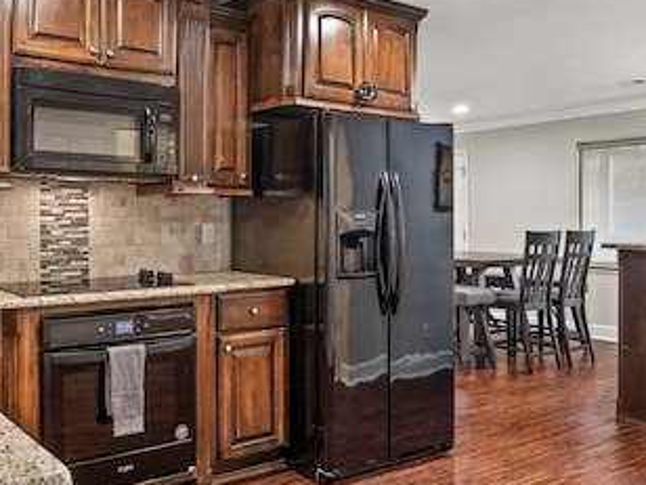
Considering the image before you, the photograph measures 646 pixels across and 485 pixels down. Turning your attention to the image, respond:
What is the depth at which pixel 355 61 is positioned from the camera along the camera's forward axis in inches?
136

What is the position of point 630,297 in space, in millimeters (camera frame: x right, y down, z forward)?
(1782, 311, 4544)

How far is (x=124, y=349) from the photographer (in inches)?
103

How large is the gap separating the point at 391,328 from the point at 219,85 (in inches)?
55.2

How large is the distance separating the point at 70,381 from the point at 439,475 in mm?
1789

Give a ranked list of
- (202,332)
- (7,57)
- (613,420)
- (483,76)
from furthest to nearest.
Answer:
(483,76) > (613,420) > (202,332) > (7,57)

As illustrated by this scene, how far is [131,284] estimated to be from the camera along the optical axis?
293cm

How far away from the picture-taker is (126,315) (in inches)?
104

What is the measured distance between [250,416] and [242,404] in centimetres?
8

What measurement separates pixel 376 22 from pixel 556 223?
15.0ft

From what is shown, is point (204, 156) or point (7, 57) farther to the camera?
point (204, 156)

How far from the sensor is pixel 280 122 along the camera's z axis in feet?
10.7

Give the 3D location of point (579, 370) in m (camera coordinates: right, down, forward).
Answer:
(1.93, 0.98, 5.89)

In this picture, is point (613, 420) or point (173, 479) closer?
point (173, 479)

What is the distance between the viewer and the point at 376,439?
3.32 meters

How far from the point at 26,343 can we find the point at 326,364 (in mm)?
1340

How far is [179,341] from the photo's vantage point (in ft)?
9.20

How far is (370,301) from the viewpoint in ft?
10.7

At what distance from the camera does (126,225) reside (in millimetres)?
3276

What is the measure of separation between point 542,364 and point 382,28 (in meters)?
3.49

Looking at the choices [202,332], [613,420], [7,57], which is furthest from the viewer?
[613,420]

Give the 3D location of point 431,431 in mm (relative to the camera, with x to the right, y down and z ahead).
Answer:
(495, 911, 3560)

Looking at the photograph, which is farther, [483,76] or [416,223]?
[483,76]
